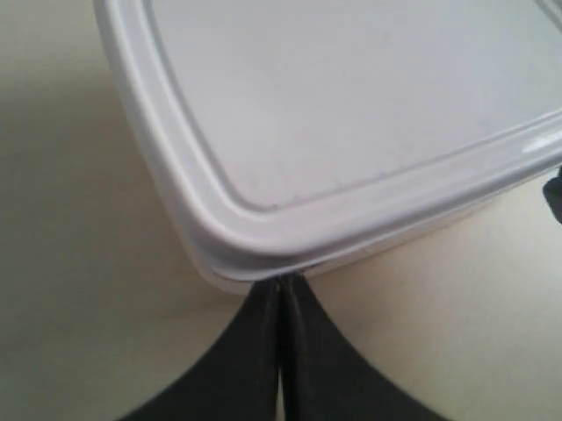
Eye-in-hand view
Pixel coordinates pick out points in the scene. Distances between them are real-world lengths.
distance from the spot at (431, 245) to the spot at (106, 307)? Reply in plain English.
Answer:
Straight-line distance, the spot at (431, 245) to the spot at (106, 307): 13.6 cm.
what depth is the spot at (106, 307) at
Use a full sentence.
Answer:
Along the camera's viewing axis, the spot at (106, 307) is 15.8 cm out.
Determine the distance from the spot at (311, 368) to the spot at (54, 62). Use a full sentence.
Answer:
The spot at (311, 368) and the spot at (54, 62) are 19.1 cm apart.
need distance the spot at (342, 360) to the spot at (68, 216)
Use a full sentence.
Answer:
In the real scene, the spot at (342, 360) and the spot at (68, 216) are separated by 13.4 cm, point to point.
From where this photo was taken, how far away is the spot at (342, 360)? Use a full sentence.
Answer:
Measured from the camera, the spot at (342, 360) is 7.6 cm away.
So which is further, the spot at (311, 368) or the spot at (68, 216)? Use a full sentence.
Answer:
Of the spot at (311, 368) and the spot at (68, 216), the one farther from the camera is the spot at (68, 216).
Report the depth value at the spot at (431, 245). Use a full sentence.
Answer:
The picture puts the spot at (431, 245) at a depth of 19.3 cm.
